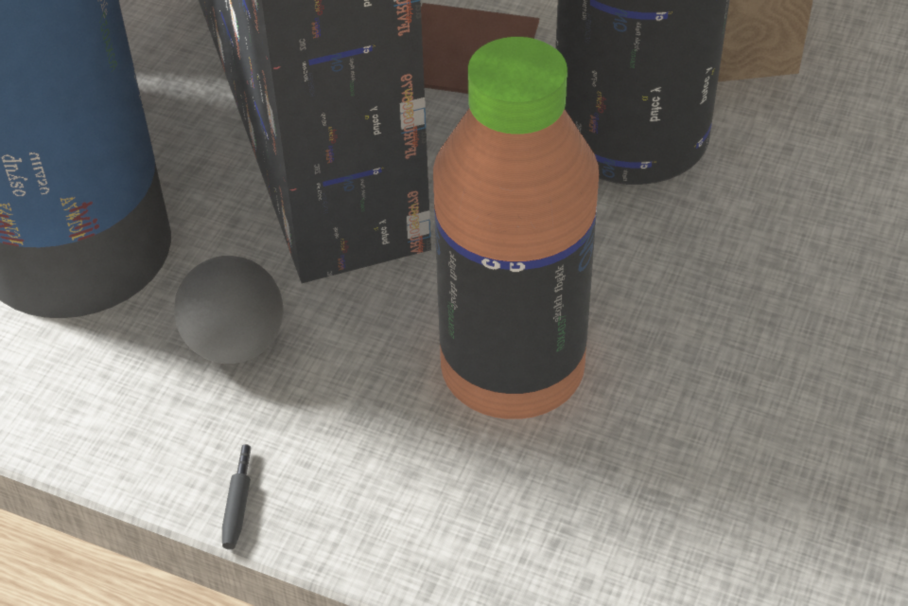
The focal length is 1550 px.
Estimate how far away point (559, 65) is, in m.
0.469
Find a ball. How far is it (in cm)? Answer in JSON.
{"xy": [228, 310], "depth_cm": 54.8}
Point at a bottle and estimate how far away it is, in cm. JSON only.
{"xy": [515, 236], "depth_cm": 48.5}
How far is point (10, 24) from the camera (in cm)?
48.9
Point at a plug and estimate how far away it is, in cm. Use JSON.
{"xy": [236, 501], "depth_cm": 52.9}
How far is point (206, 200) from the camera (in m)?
0.634
